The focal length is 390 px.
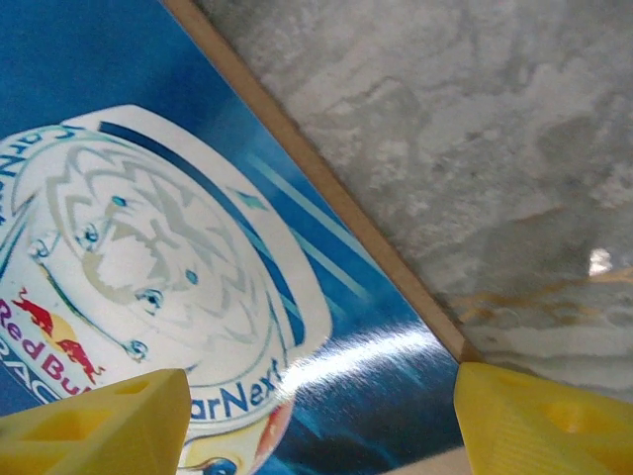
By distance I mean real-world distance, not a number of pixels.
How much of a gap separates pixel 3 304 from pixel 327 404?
120 millimetres

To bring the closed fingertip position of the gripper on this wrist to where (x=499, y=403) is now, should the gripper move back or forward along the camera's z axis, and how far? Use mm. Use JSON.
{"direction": "back", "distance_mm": 21}

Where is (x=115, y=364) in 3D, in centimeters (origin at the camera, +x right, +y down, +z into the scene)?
(-6.9, 4.3, 13.1)

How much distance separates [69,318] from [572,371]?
0.15 m

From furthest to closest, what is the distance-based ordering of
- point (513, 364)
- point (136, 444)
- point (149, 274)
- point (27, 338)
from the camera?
point (27, 338) > point (149, 274) > point (513, 364) > point (136, 444)

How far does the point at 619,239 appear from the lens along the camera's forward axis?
0.250 feet

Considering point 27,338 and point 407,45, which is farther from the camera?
point 27,338

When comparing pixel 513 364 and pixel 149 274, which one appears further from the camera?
pixel 149 274

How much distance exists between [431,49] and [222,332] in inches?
3.52

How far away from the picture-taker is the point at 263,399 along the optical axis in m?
0.12

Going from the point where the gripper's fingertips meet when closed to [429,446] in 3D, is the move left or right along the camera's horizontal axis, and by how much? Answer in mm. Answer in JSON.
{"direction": "right", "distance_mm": 30}

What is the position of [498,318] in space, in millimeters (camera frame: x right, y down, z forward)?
(42, 19, 89)

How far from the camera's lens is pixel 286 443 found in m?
0.12

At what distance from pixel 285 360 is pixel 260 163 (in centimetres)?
5.6

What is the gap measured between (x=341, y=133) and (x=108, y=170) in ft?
0.21

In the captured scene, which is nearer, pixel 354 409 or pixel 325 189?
pixel 325 189

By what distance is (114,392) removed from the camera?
0.253ft

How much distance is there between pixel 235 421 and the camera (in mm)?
124

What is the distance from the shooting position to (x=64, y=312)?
129 millimetres

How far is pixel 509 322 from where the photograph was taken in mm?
88

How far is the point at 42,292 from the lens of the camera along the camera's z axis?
12.8 cm

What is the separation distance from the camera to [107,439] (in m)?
0.06

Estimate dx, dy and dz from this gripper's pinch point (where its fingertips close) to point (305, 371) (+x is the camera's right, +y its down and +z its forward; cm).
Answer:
(-0.5, 0.2, 1.6)

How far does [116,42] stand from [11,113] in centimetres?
4.2

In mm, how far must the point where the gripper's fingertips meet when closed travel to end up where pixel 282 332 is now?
19

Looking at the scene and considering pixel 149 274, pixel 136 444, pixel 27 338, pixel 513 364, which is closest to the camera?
pixel 136 444

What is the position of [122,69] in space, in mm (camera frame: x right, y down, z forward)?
(-47, -40, 92)
